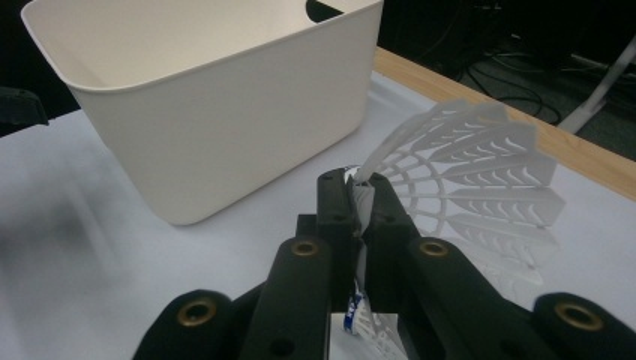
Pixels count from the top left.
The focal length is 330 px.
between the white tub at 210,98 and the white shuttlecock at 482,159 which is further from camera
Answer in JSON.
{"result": "white tub"}
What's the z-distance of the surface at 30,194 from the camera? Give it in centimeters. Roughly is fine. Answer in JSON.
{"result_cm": 31}
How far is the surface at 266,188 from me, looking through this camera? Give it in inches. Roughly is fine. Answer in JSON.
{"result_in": 13}
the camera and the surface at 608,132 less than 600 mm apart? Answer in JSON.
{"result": false}
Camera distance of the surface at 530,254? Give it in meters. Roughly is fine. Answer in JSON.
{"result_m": 0.14}
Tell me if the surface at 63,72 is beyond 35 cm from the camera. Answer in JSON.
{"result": false}
